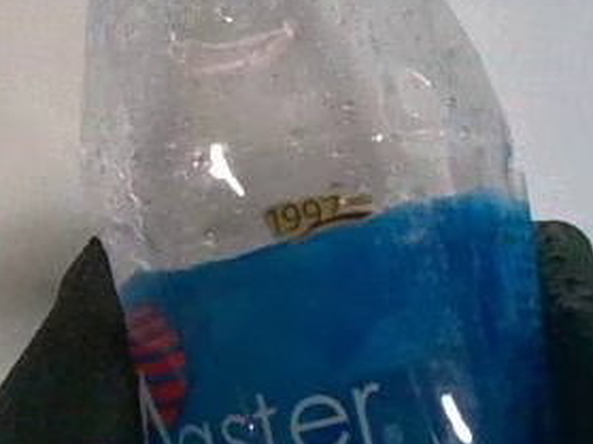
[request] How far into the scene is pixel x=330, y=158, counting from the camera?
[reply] 7.7 centimeters
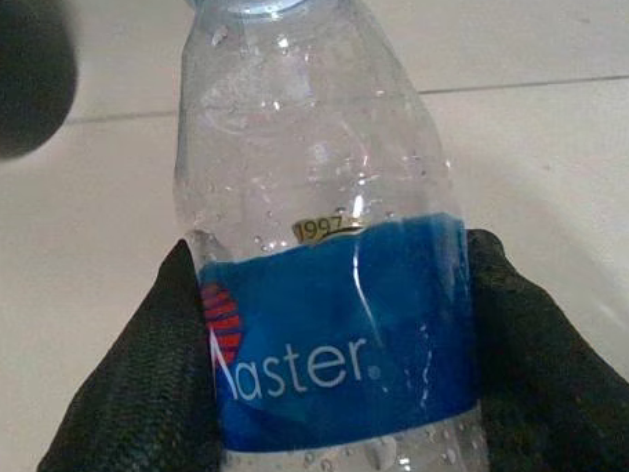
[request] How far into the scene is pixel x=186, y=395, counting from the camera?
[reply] 6.6 centimeters
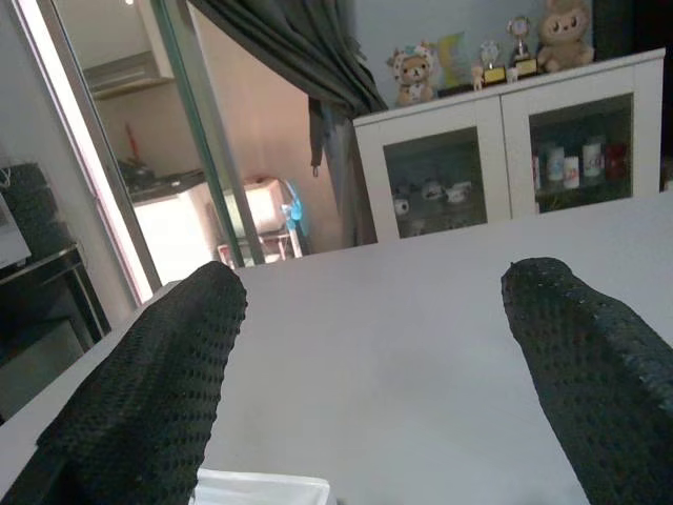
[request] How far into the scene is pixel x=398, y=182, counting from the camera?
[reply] 102.9 centimeters
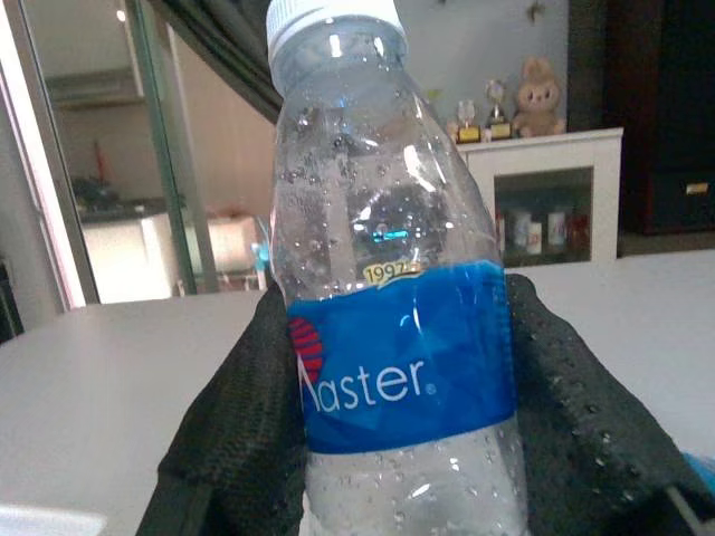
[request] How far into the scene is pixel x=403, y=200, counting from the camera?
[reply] 7.7 centimeters
